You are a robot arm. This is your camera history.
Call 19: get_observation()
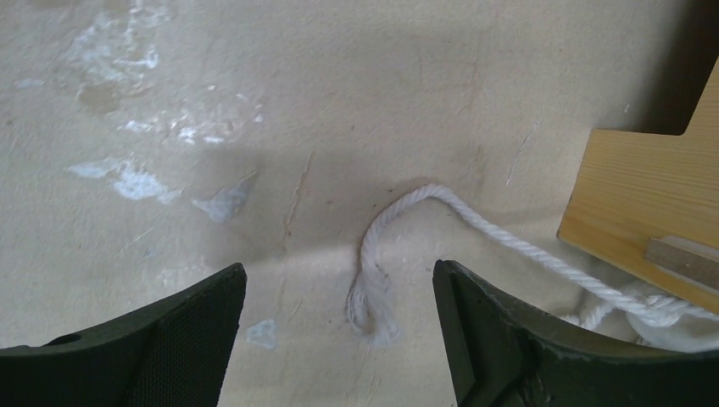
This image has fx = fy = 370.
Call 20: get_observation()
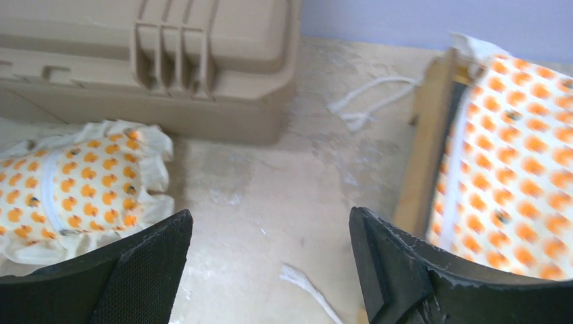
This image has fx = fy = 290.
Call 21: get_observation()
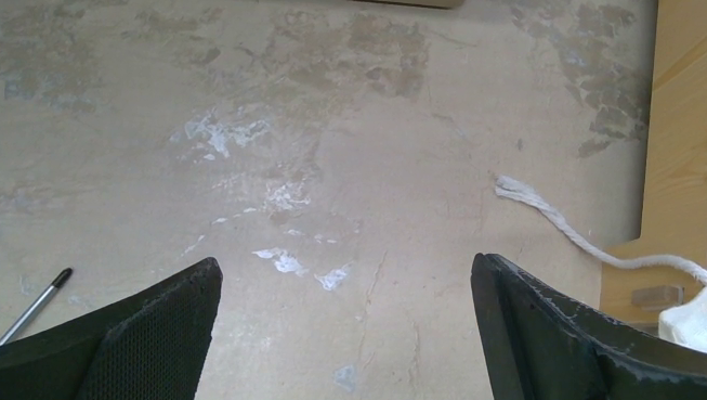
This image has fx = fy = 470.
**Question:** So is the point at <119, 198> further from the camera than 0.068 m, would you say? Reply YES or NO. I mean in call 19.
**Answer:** YES

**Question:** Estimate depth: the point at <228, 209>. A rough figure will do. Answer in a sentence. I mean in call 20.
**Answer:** It's 0.39 m away.

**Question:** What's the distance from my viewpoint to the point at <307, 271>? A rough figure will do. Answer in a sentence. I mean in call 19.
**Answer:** It's about 0.18 m away.

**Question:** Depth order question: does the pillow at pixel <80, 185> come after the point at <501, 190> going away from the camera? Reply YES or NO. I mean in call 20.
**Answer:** YES

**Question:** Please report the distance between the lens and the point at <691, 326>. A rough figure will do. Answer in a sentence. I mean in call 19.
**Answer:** Its depth is about 0.16 m.

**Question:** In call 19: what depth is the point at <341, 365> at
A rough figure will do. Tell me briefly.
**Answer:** About 0.20 m.

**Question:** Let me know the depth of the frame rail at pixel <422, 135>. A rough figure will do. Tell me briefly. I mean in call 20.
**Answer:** Roughly 0.33 m from the viewpoint.

